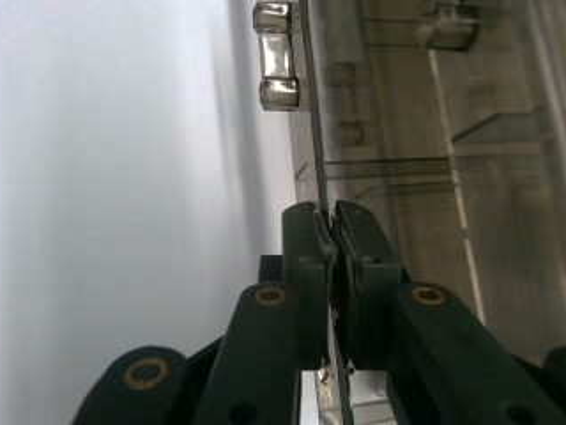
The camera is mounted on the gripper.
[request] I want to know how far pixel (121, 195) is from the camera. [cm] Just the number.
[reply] 15.5
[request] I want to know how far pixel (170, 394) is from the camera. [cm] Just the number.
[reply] 5.2
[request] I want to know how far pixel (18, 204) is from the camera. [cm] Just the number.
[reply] 14.8
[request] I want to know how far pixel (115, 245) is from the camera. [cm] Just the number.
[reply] 15.2
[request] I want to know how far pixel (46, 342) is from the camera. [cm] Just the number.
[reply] 14.2
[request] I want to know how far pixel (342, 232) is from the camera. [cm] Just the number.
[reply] 9.2
